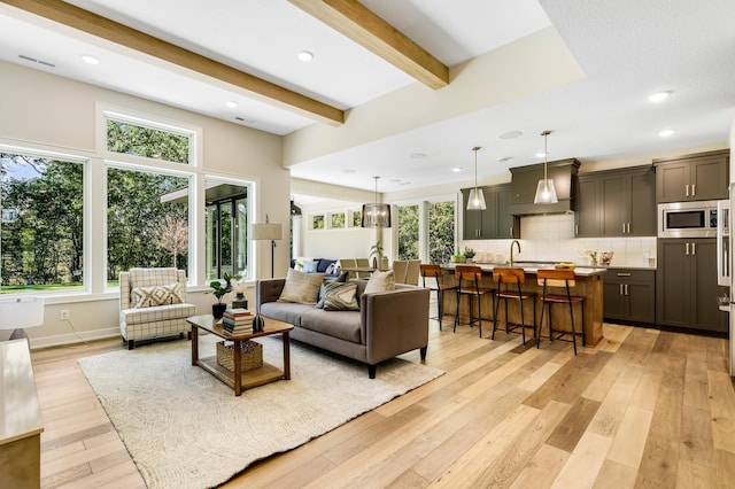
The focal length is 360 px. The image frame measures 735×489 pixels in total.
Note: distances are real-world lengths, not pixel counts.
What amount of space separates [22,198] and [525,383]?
5699mm

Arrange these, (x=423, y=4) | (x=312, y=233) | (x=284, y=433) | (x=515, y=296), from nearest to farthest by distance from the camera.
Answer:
(x=284, y=433), (x=423, y=4), (x=515, y=296), (x=312, y=233)

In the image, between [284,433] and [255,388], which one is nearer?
[284,433]

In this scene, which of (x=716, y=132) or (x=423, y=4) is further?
(x=716, y=132)

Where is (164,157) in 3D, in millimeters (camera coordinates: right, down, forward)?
(-2876, -1230, 5074)

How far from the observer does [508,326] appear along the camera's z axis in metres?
4.84

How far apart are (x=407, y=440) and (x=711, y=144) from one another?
582 cm

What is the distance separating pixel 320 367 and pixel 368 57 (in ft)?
10.3

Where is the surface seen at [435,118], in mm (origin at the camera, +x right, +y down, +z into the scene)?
(774, -1424, 4051)

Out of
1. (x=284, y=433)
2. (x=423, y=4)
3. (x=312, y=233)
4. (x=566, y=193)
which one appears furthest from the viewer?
(x=312, y=233)

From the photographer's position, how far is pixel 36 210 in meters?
4.21

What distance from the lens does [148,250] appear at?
5012mm

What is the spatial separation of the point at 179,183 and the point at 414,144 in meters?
3.49

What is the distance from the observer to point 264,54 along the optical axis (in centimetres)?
367

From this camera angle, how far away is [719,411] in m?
2.53

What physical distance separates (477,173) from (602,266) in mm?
2746

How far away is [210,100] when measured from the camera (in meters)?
4.79

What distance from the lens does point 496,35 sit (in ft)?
10.7

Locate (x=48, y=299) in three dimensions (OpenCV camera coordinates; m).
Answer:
(-3.70, 0.63, 4.15)

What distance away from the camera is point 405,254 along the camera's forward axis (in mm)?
9070

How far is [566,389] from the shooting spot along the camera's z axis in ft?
9.57

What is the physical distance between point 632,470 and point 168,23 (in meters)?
4.69
